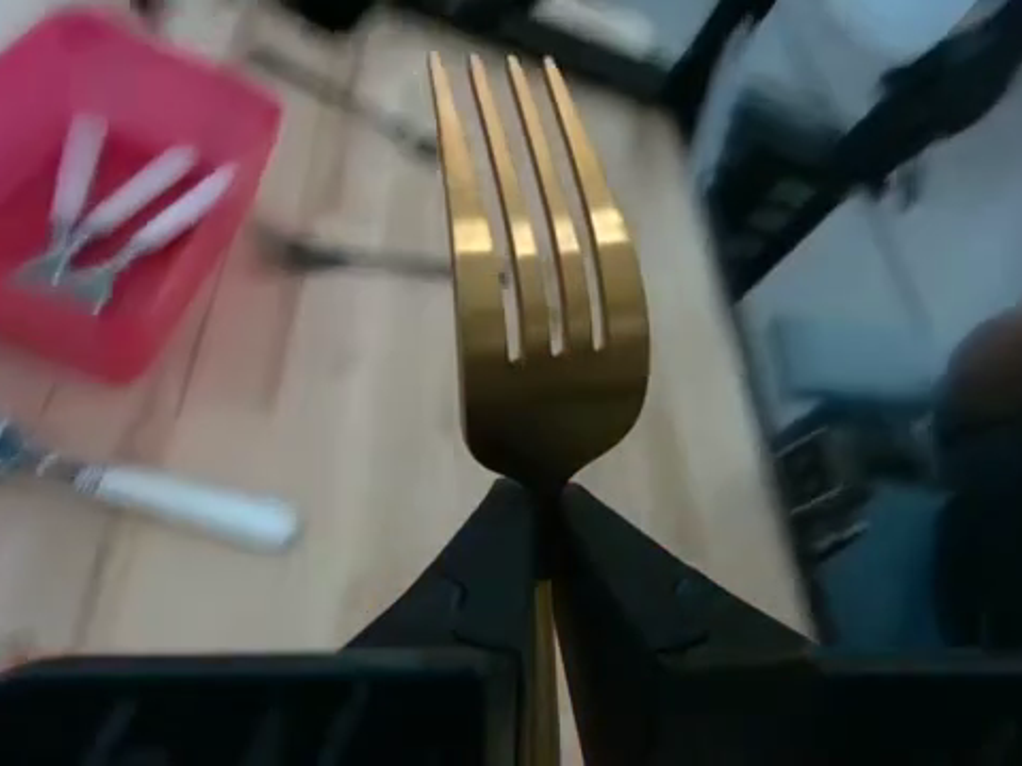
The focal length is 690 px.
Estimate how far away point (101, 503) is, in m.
0.296
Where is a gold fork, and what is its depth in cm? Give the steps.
Pixel: (552, 371)
Edge pixels: (463, 411), (644, 395)
Span in pixels = √((644 − 463)² + (411 − 395)²) = 182 px
True span ≈ 2.5 cm
Distance from the camera = focal length × true span ÷ span in pixels = 690 × 2.5 ÷ 182 = 9.5 cm
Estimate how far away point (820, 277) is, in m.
2.293
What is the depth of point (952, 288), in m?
2.632
